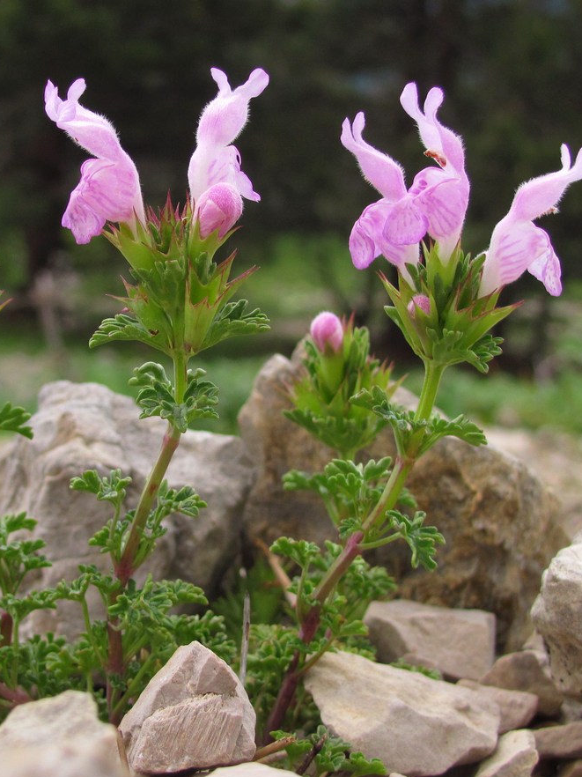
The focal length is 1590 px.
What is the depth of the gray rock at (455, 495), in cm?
29.6
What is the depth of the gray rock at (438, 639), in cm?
27.8
